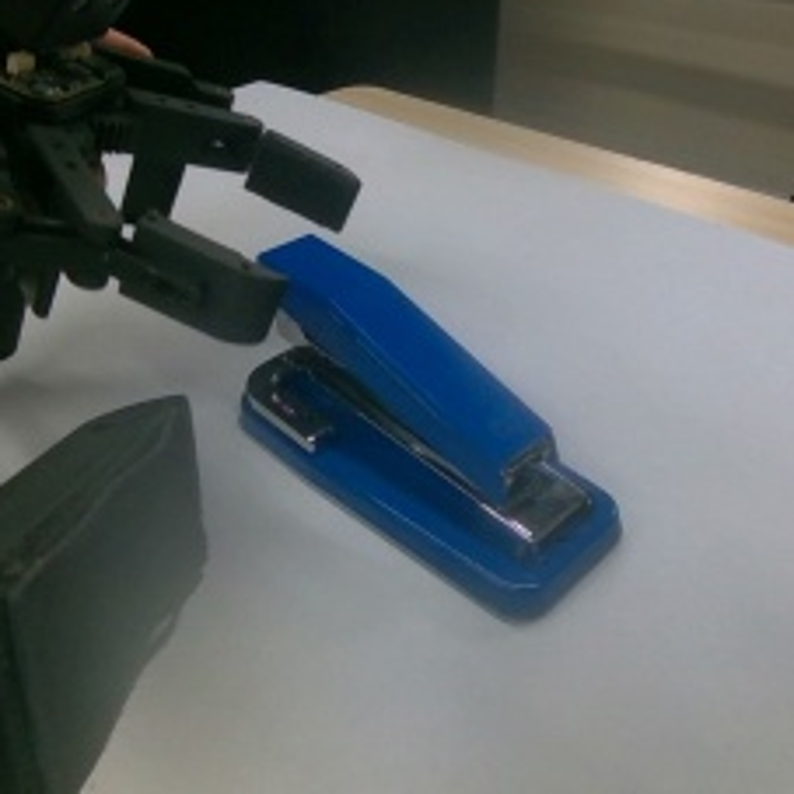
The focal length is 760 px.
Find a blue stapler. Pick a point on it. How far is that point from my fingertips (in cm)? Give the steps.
Where the fingertips would meet: at (541, 417), depth ≈ 11.2 cm
Blue stapler: at (376, 407), depth ≈ 23.4 cm
Ahead = object depth - fingertip depth = 23.4 - 11.2 = 12.2 cm
Right of the fingertips ≈ -4.1 cm
Down from the fingertips ≈ 0.4 cm
Distance = sqrt(ahead^2 + right^2 + down^2) = sqrt(12.2^2 + (-4.1)^2 + 0.4^2) = 12.9 cm
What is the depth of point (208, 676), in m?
0.19
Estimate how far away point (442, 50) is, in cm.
115.8
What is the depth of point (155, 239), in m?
0.19
